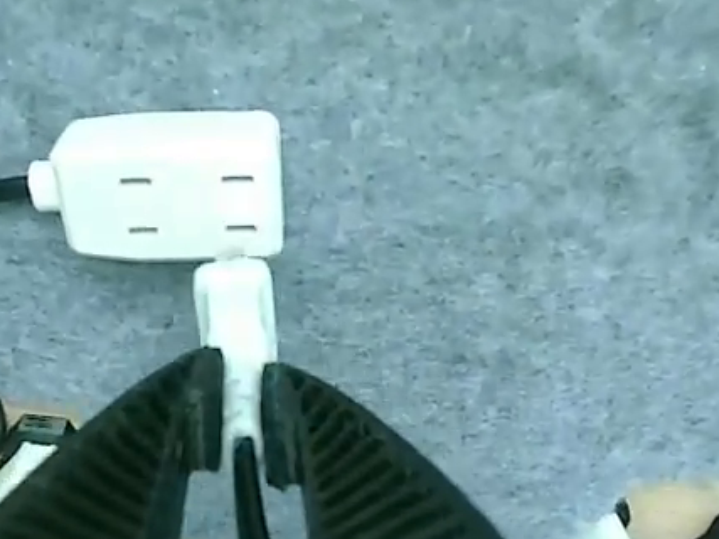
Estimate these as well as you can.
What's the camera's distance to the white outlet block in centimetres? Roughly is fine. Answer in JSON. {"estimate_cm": 16}
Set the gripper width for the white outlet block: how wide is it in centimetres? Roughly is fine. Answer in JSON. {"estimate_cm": 3}
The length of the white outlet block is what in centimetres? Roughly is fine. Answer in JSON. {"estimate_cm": 6}
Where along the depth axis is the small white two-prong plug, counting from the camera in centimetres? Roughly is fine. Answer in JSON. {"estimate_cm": 14}
